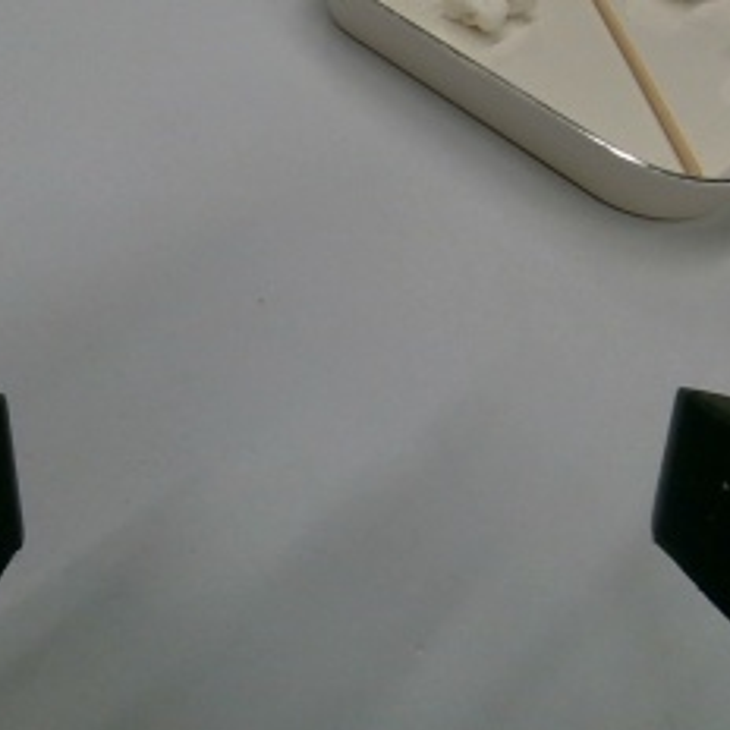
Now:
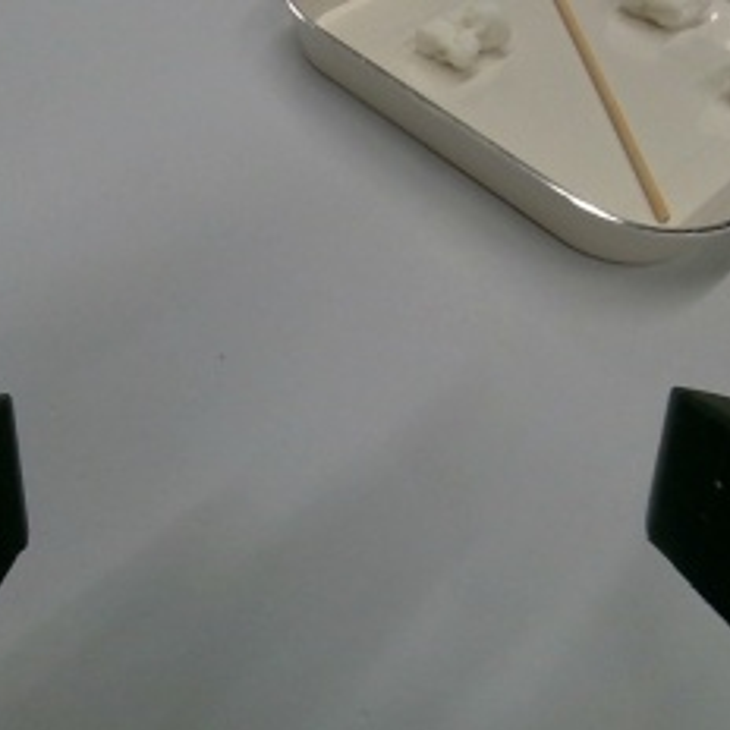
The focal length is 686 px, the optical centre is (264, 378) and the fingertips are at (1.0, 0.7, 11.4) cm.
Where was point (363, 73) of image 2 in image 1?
[396, 30]
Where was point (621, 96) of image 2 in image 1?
[647, 61]
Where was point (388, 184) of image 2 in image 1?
[421, 140]
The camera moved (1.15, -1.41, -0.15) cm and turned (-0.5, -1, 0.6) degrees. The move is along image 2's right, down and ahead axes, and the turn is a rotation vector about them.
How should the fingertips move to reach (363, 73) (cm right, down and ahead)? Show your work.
In image 1: (396, 30)
Lens distortion: small
With the camera's turn undone = (396, 30) rotated by (0.5, 1, -0.6) degrees = (405, 20)
Disparity in y = 20 - 73 = -53 px
Pixels from centre = 20 - 378 = -358 px
Depth = (focal length * move down - pixels from centre * move ahead) / disparity = (686 * (-1.41) - (-358) * (-0.15)) / (-53) = (-967.26 - 53.7) / (-53) = -1020.96 / (-53) = 19.3 cm
Right of the camera = (x - centre x) * depth / focal length = (363 - 264) * 19.3 / 686 = 2.8 cm
Down from the camera = (y - centre y) * depth / focal length = (73 - 378) * 19.3 / 686 = -8.6 cm
Offset = (right, down, depth) - fingertips = (2.8, -8.6, 19.3) - (1.0, 0.7, 11.4) = (1.8, -9.3, 7.9) cm
Between the fingers? no
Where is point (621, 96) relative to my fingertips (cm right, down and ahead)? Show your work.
In image 1: (647, 61)
Lens distortion: small
With the camera's turn undone = (647, 61) rotated by (0.5, 1, -0.6) degrees = (661, 46)
Disparity in y = 46 - 96 = -50 px
Pixels from centre = 46 - 378 = -332 px
Depth = (focal length * move down - pixels from centre * move ahead) / disparity = (686 * (-1.41) - (-332) * (-0.15)) / (-50) = (-967.26 - 49.8) / (-50) = -1017.06 / (-50) = 20.3 cm
Right of the camera = (x - centre x) * depth / focal length = (621 - 264) * 20.3 / 686 = 10.6 cm
Down from the camera = (y - centre y) * depth / focal length = (96 - 378) * 20.3 / 686 = -8.3 cm
Offset = (right, down, depth) - fingertips = (10.6, -8.3, 20.3) - (1.0, 0.7, 11.4) = (9.6, -9.0, 8.9) cm
Between the fingers? no
